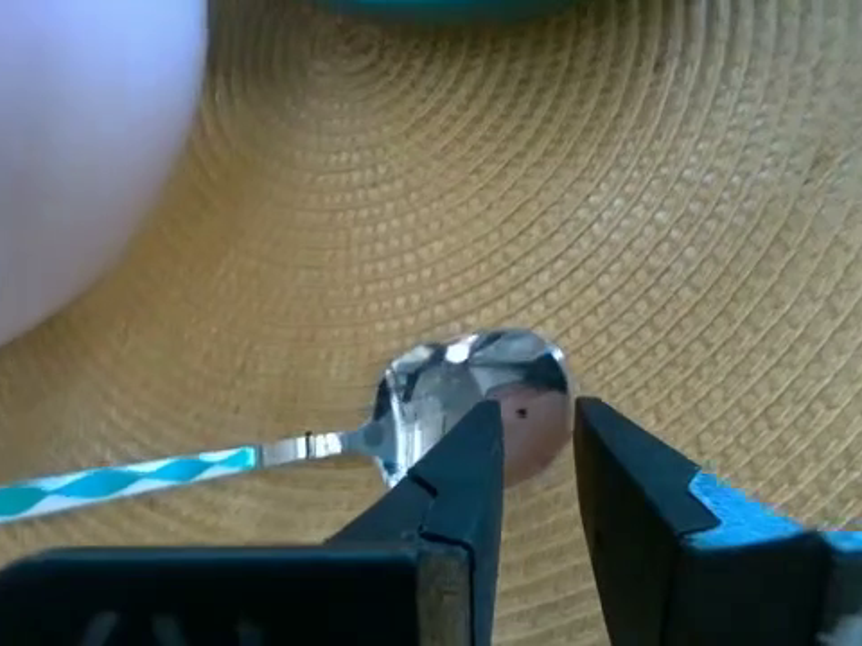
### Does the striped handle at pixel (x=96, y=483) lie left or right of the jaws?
left

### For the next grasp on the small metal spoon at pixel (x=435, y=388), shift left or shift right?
left

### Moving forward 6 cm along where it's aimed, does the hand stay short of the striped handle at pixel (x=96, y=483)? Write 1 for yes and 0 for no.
0

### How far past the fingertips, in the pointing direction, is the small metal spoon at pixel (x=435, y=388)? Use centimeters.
3.0

